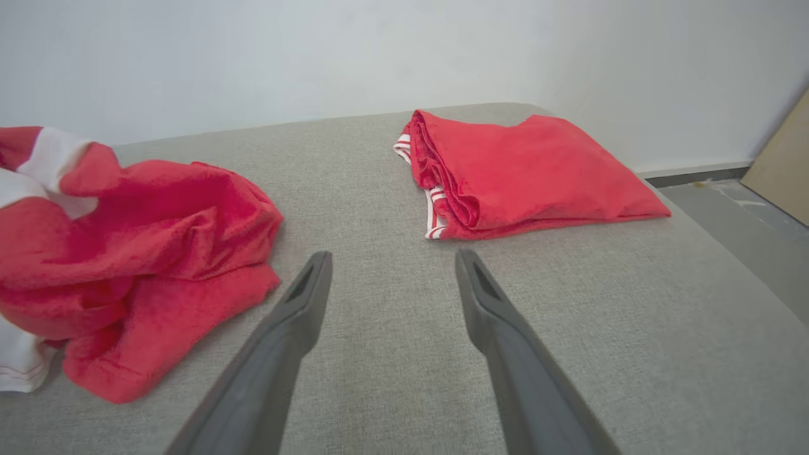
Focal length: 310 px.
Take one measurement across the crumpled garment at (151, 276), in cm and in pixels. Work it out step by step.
Real size: about 12.6 cm
Opposite edges: (67, 171), (200, 338)
Apparent size = sqrt((200 - 67)^2 + (338 - 171)^2) = 213 px
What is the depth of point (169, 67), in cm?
50.2
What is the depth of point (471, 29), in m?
0.538
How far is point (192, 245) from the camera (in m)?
0.174
